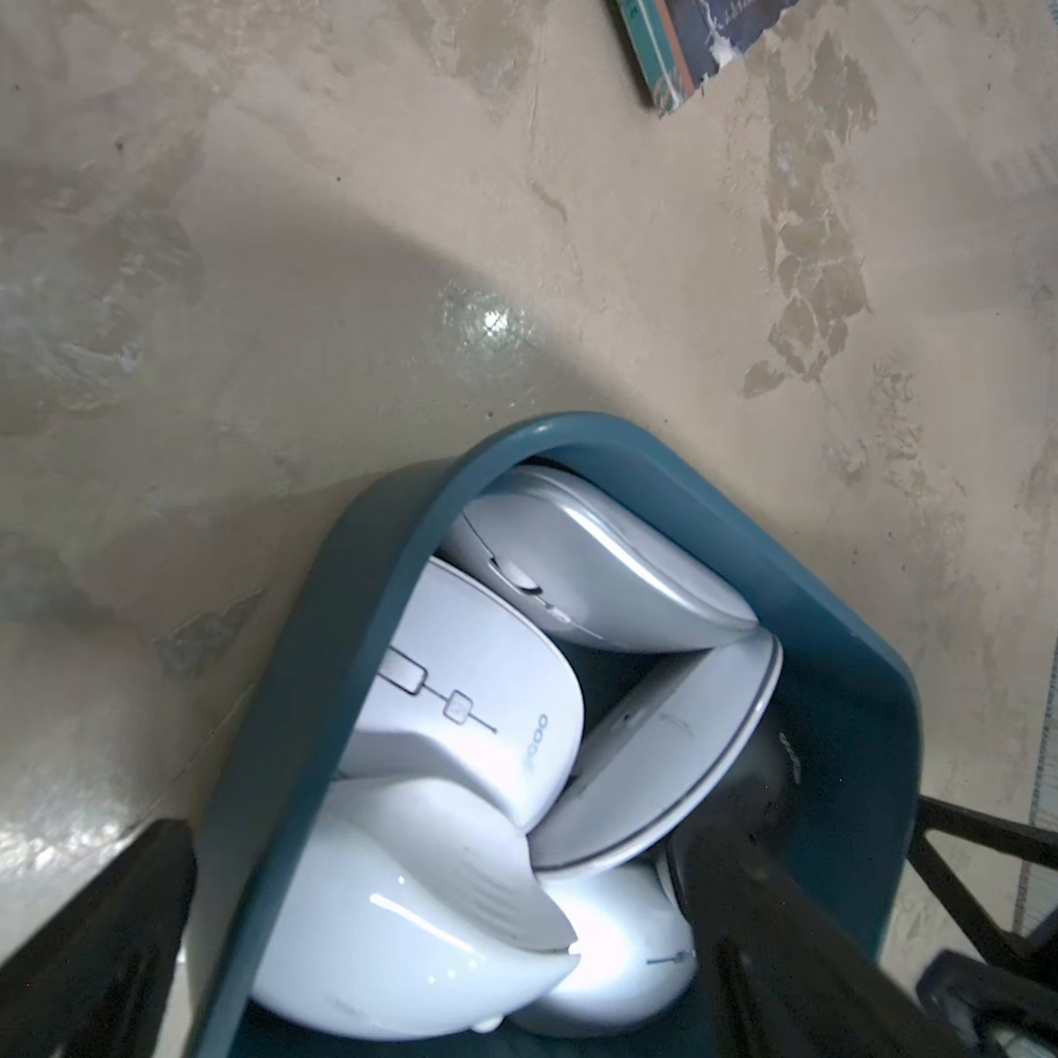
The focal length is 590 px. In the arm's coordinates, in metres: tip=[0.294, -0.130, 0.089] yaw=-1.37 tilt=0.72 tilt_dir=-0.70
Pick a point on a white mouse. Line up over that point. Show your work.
White mouse: at (406, 916)
Spot straight below the gripper: (292, 708)
Offset right in the picture ≈ 0.005 m
Offset up in the picture ≈ -0.025 m
Picture right, in the arm's axes = (cos(yaw), sin(yaw)) = (cos(-1.37), sin(-1.37)) = (0.199, -0.980)
Picture up, in the arm's axes = (-sin(yaw), cos(yaw)) = (0.980, 0.199)
Move = offset right × picture right + offset up × picture up = 0.005 × (0.199, -0.980) + (-0.025) × (0.980, 0.199) = (-0.024, -0.010) m
Goal = tip + move = (0.294, -0.130) + (-0.024, -0.010) = (0.270, -0.140) m
Distance to move = √((-0.024)² + (-0.010)²) = 0.026 m
Lined up to begin with (within 0.02 m)? 0.026 ≥ 0.02, so no
